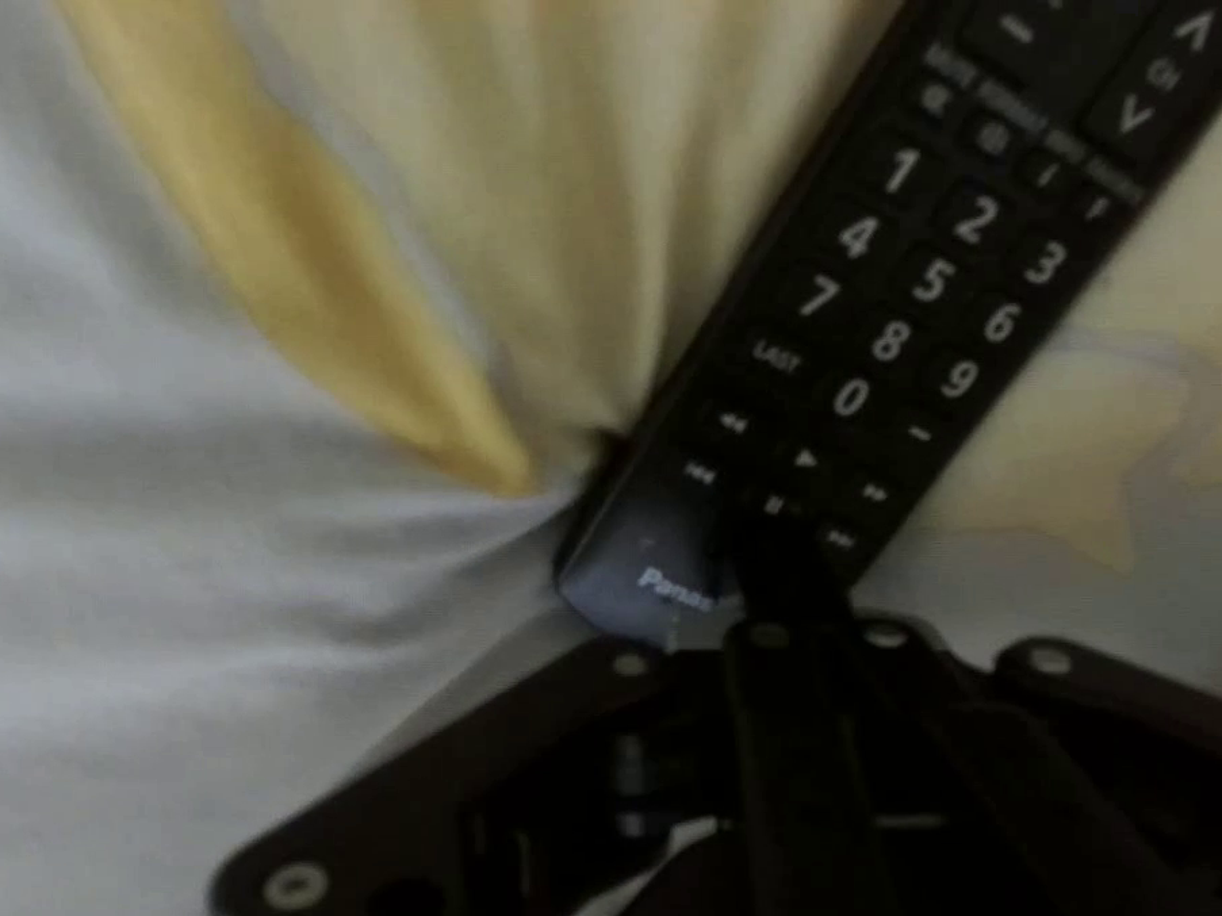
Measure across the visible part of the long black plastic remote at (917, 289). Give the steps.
Physical size ≈ 4.2 cm
Endpoints: (788, 190), (1020, 369)
Size in the image = √((1020 - 788)² + (369 - 190)²) = 293 px
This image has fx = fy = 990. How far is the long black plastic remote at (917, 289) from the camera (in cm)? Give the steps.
Depth = focal length × physical size / size in the image = 990 × 4.2 / 293 = 14.2 cm
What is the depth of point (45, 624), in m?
0.14
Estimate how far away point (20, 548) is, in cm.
14.0
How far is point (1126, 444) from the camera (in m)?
0.15
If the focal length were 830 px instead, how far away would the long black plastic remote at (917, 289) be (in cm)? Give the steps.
Depth = focal length × physical size / size in the image = 830 × 4.2 / 293 = 11.9 cm
